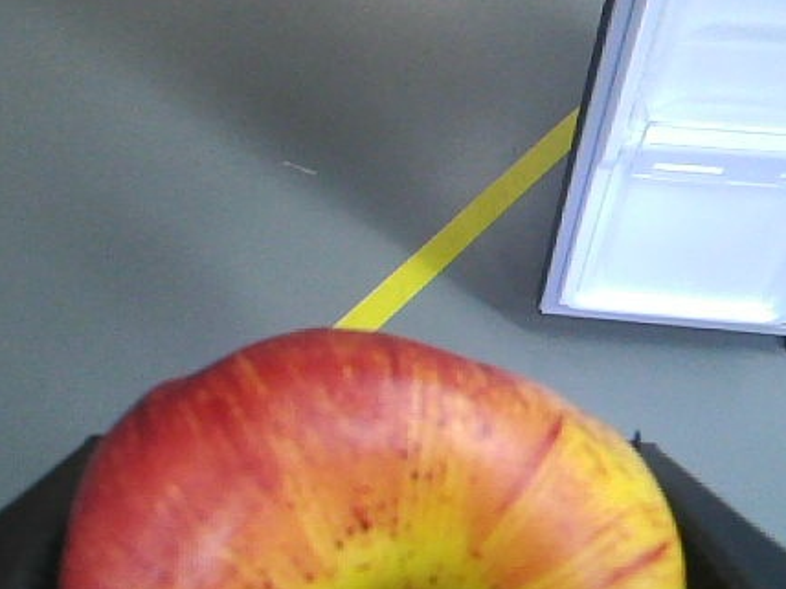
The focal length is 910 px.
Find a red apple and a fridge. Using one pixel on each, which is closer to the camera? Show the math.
Red apple: pixel (348, 536), depth ~ 9.0 cm
Fridge: pixel (768, 178), depth ~ 105.6 cm
Depths: 9.0 < 105.6
Closer to the camera: red apple
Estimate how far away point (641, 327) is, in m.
1.384
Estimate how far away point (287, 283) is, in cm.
144.2
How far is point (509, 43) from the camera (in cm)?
184.3
